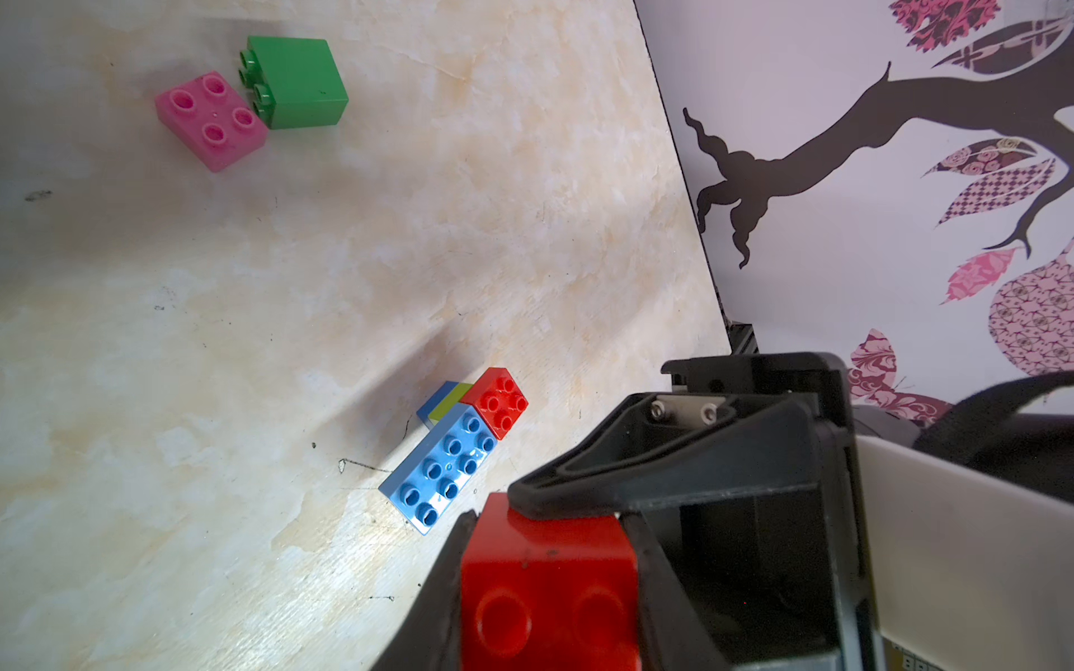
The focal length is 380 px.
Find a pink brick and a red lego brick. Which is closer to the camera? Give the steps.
Pink brick: pixel (203, 110), depth: about 18.6 cm
Red lego brick: pixel (550, 576), depth: about 6.8 cm
Comparison: 6.8 < 18.6
Closer: red lego brick
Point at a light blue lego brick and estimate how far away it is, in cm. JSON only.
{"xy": [423, 485], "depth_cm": 20.8}
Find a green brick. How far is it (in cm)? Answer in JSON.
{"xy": [288, 71], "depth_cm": 20.0}
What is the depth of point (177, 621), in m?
0.182
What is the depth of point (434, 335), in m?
0.279
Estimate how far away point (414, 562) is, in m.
0.259
